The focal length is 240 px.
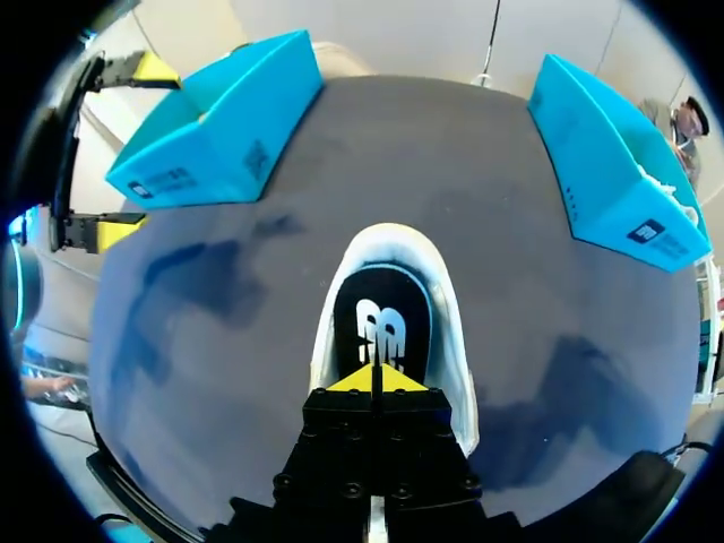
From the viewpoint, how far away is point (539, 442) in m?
0.167

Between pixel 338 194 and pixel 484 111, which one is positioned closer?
pixel 338 194

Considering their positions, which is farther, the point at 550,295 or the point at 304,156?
the point at 304,156

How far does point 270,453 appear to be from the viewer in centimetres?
18.5

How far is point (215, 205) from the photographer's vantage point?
280mm

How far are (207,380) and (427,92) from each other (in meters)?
0.546

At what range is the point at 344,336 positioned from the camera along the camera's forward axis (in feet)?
0.449

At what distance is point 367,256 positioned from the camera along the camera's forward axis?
121mm

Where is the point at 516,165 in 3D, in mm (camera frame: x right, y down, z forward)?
(191, -155, 262)

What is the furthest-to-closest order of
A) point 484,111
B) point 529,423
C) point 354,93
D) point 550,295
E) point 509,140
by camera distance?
point 354,93, point 484,111, point 509,140, point 550,295, point 529,423

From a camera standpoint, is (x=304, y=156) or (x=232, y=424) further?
(x=304, y=156)

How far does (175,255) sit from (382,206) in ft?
1.035

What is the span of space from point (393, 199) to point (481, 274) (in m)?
0.125

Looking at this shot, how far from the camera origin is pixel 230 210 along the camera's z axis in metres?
0.273

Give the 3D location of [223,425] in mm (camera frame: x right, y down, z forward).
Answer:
(-181, 173, 194)

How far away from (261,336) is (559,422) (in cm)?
34.2

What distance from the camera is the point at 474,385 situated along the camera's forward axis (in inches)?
7.70

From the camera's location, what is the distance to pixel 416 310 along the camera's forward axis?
0.419 feet

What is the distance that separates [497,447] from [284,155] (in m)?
0.448

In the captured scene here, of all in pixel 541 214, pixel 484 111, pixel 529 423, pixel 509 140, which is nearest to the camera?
pixel 529 423

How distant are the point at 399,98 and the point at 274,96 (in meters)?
0.205

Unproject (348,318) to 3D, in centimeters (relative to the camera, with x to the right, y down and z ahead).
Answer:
(-1.7, 2.3, 13.5)

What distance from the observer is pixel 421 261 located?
0.117 m
